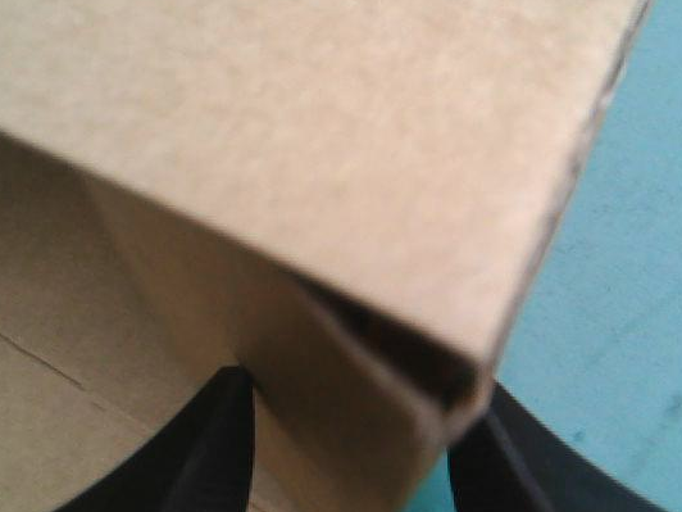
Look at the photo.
In this photo, of the point at (619, 220) and the point at (168, 445), the more distant one is the point at (619, 220).
The point at (630, 431) sits 23.6 centimeters from the camera.
The estimated depth of the point at (668, 30) from the camera is 29.0 centimeters.
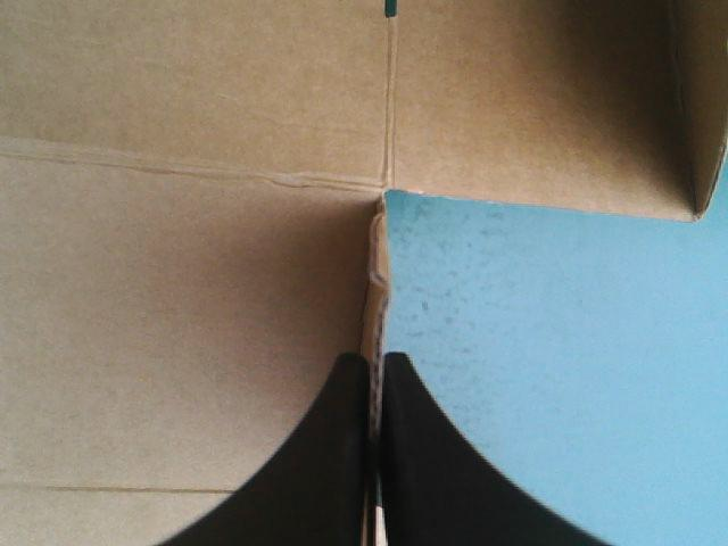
In this photo, of the point at (26, 120) and the point at (410, 496), the more distant one is the point at (26, 120).
The point at (360, 443) sits 8.9 centimeters from the camera.
The estimated depth of the point at (367, 379) from the camera is 10.5 centimeters.
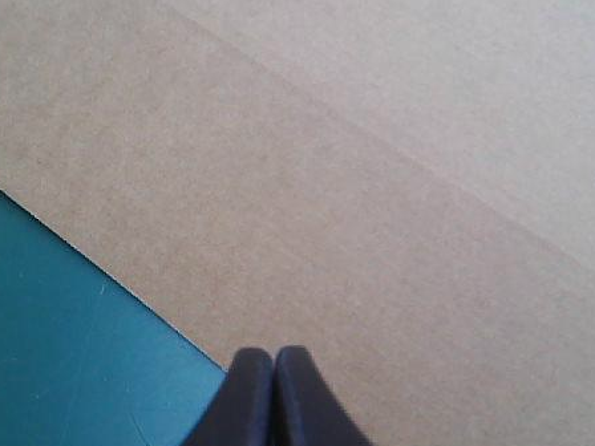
In this photo, of the point at (102, 267) and the point at (268, 377), the more distant one is the point at (102, 267).
The point at (130, 380) sits 22.9 centimeters from the camera.
The estimated depth of the point at (5, 315) from the camera is 23.7 centimeters.
